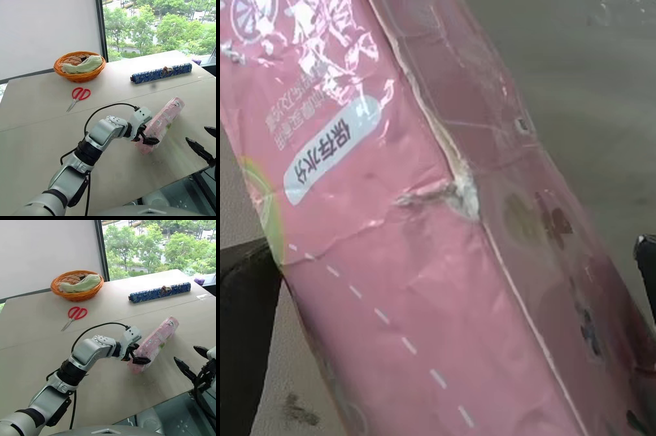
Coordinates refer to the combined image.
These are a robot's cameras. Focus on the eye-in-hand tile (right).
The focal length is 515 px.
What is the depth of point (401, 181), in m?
0.067
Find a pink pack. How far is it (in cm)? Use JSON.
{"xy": [419, 247], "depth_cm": 6.7}
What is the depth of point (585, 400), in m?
0.062
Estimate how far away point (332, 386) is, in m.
0.084
